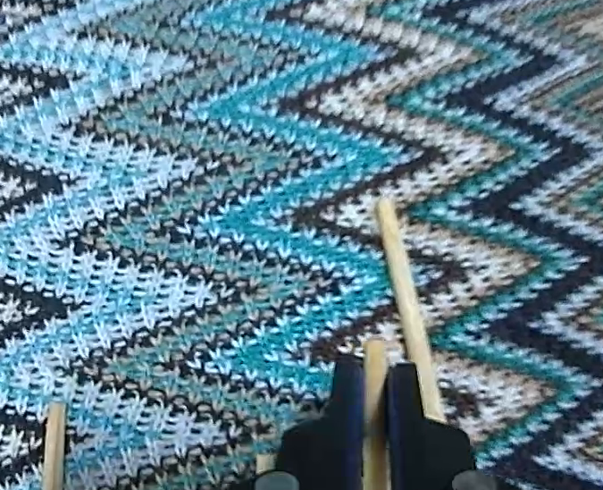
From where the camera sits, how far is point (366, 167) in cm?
16.7

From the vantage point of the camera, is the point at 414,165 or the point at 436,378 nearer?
the point at 436,378

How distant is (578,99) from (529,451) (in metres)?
0.129

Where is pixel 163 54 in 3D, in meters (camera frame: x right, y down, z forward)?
(-0.048, -0.064, 0.175)

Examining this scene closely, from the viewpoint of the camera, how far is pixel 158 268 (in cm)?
15.3

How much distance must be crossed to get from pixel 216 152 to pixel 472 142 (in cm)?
8.3

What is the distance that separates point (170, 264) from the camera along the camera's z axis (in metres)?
0.154

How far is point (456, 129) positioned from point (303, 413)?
0.102 m

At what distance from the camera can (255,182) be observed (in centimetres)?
16.3

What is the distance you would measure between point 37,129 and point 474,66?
0.153 m

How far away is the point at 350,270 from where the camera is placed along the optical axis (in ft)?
0.515

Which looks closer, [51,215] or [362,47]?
[51,215]

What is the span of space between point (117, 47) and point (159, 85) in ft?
0.078

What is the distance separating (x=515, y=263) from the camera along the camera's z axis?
0.527 feet

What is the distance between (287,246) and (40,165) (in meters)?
0.084

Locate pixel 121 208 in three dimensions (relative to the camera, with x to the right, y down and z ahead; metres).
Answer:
(-0.054, -0.010, 0.157)

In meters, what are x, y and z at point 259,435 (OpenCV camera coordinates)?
(-0.012, 0.051, 0.142)

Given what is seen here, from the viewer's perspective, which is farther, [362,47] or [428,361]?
[362,47]

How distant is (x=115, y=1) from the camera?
18.1 cm

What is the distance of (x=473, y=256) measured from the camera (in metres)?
0.160

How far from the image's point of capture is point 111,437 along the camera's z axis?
0.138 metres
